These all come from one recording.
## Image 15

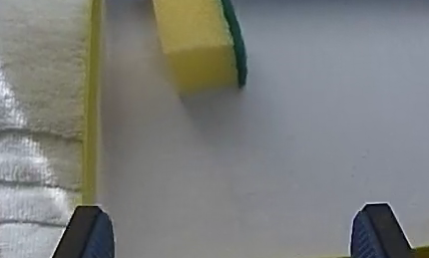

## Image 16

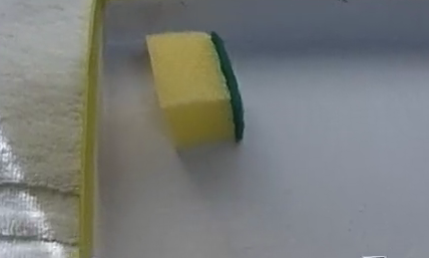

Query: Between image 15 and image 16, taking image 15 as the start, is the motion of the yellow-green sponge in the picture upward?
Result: no
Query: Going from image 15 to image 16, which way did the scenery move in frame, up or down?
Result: down
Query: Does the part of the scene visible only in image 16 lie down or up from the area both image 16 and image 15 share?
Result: up
